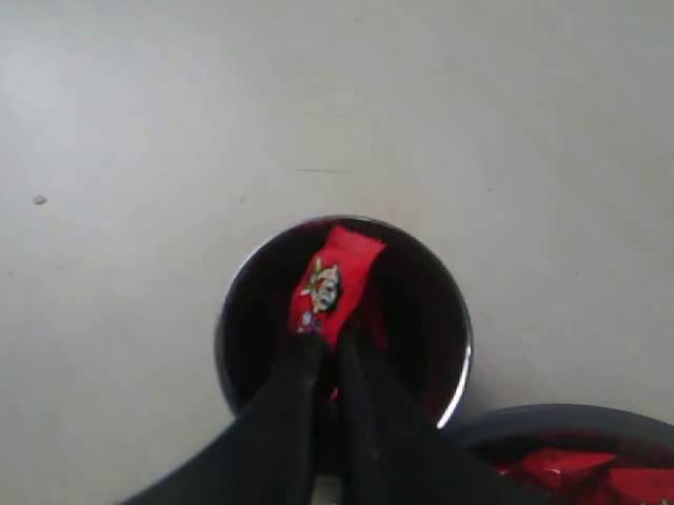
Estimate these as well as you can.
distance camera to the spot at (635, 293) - 23.0 centimeters
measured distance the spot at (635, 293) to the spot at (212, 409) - 18.6 centimeters
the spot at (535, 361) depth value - 21.6 centimeters
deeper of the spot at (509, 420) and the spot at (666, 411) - the spot at (666, 411)
